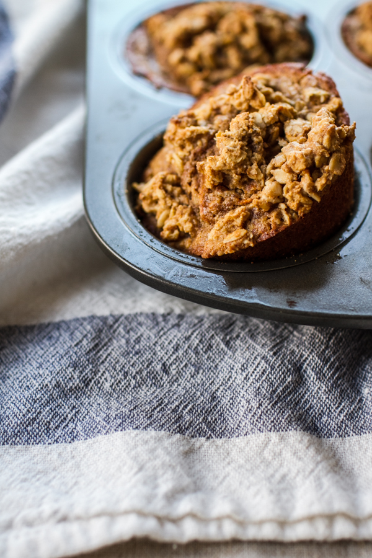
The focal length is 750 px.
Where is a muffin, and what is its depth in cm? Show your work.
Pixel: (252, 167)
Opposite edges: (150, 229), (345, 111)
Span in the image = √((345 - 150)² + (229 - 111)²) = 228 px
Actual span ≈ 6.6 cm
Distance = focal length · actual span / span in the image = 750 · 6.6 / 228 = 21.7 cm
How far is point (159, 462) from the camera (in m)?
0.206
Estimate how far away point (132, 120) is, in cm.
26.5
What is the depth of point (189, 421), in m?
0.216
